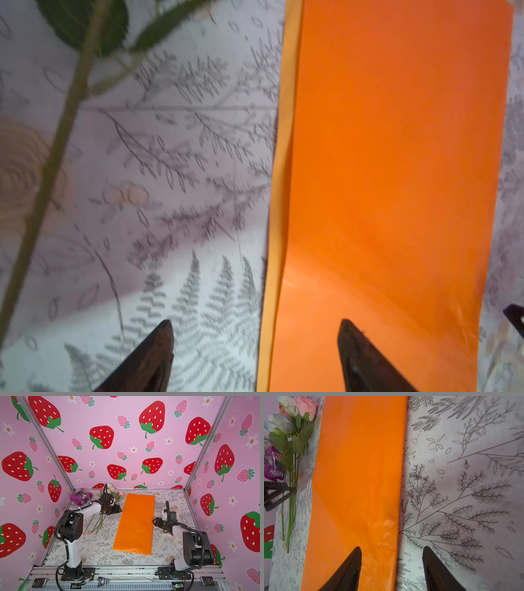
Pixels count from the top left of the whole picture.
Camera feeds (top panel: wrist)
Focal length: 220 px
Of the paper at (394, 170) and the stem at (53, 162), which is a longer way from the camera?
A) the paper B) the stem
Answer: A
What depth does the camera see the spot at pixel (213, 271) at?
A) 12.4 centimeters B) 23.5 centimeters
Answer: A
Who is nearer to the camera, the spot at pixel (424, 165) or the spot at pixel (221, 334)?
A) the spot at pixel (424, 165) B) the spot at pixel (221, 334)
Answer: B
